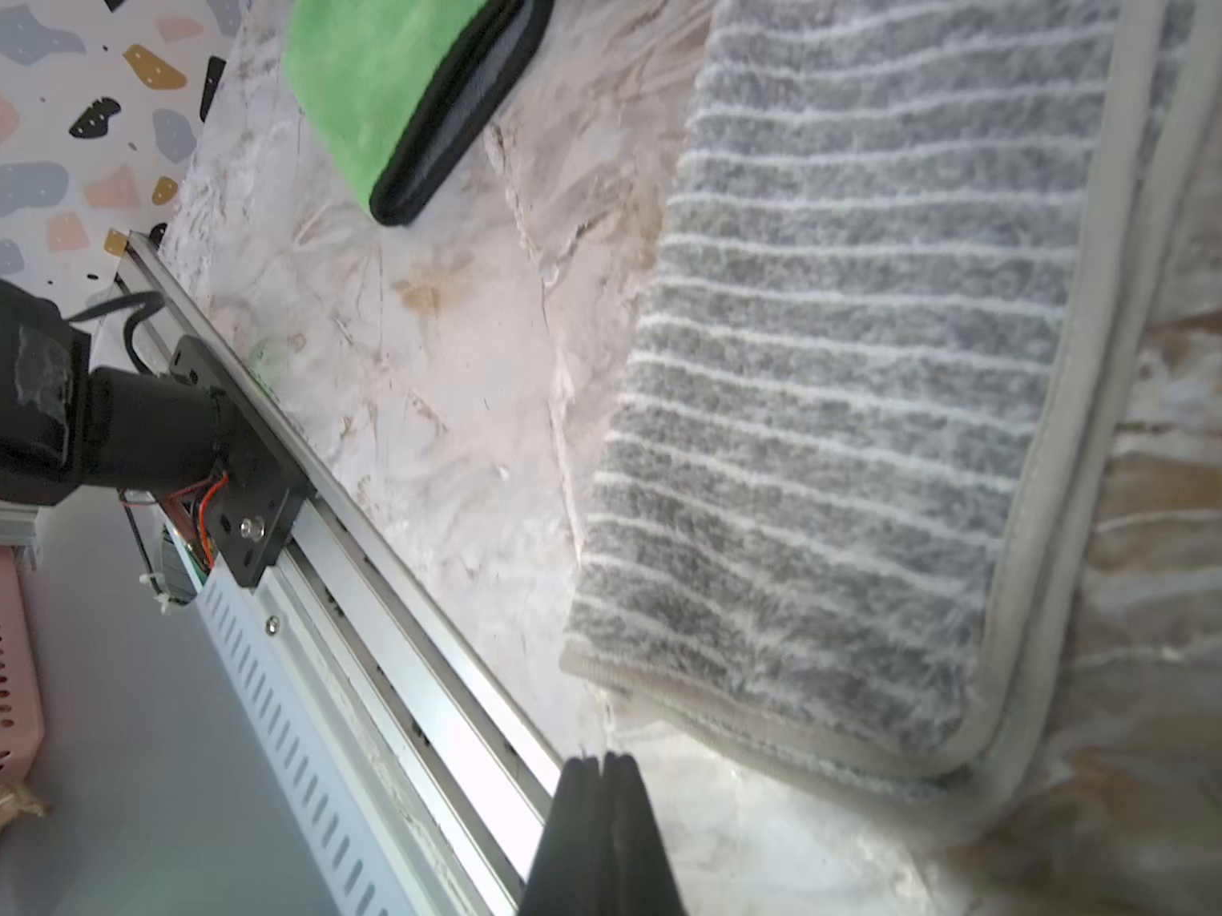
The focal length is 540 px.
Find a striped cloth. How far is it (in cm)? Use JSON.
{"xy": [857, 308], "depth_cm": 15.0}
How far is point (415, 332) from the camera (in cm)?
26.4
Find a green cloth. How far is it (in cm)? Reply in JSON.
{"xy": [365, 54], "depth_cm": 28.0}
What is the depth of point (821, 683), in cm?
14.7
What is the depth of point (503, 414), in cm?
22.4
